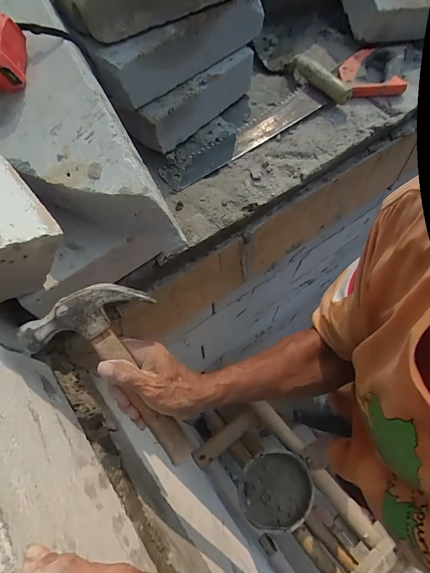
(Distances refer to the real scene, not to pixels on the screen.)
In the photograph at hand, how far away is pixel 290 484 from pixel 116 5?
144.0 centimetres

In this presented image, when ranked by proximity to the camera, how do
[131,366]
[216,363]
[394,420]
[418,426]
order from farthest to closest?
1. [216,363]
2. [131,366]
3. [394,420]
4. [418,426]

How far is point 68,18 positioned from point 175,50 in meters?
0.15

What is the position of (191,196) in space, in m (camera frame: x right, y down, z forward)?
(-0.039, -0.153, 0.555)

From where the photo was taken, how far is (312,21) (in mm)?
789

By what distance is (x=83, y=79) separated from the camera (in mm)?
367

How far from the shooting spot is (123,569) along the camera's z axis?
0.18 meters

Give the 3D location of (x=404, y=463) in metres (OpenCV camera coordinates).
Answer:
(0.171, 0.159, 0.293)

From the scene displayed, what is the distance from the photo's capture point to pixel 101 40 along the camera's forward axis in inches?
18.65

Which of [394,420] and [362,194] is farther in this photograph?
[362,194]

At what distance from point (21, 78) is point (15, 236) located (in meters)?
0.22

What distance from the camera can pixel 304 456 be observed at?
1239 millimetres

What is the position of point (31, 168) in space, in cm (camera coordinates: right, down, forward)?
(-20.4, -13.0, 36.0)

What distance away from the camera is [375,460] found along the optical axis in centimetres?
41.8

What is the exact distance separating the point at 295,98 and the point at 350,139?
0.14m

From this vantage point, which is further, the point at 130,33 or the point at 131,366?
the point at 130,33

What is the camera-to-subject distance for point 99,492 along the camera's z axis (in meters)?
0.33

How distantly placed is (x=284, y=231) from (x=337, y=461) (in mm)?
432

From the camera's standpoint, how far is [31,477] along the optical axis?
24.4cm

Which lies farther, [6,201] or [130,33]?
[130,33]

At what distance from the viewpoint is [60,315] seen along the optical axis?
322 millimetres

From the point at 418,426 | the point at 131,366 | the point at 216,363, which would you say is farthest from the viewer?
the point at 216,363

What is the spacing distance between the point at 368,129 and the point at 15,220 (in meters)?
0.63
